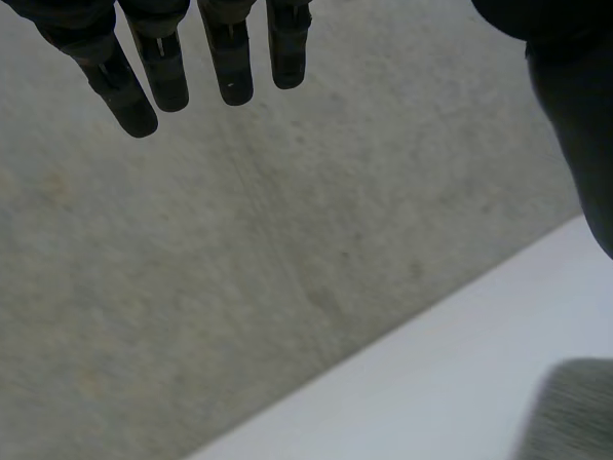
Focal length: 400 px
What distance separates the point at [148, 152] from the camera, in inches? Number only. 22.9
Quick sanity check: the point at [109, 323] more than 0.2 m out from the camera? yes
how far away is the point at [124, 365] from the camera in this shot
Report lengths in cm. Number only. 55.6
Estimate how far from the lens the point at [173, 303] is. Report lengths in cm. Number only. 57.9
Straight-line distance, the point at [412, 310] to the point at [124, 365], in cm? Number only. 45.5
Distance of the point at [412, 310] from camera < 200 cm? yes
